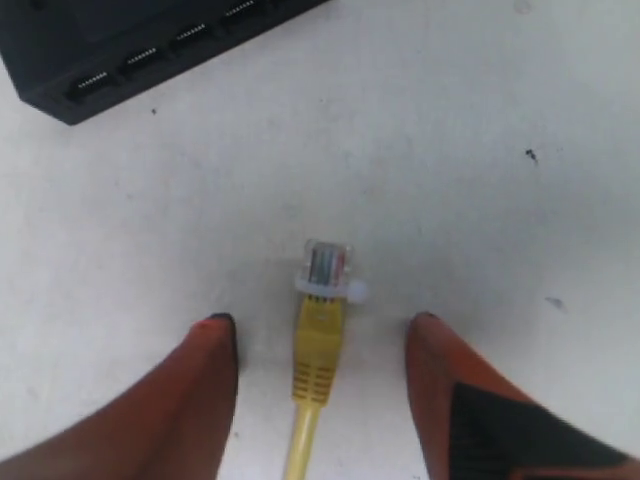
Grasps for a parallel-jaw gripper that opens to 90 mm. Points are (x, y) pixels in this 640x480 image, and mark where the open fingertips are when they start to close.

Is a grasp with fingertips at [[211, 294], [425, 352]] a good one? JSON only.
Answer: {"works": true}

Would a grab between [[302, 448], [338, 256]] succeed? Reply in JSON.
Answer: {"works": false, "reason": "slips"}

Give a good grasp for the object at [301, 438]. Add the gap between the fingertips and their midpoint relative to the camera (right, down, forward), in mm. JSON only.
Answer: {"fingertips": [[251, 343], [389, 347]], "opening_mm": 35, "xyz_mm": [0, 32, 125]}

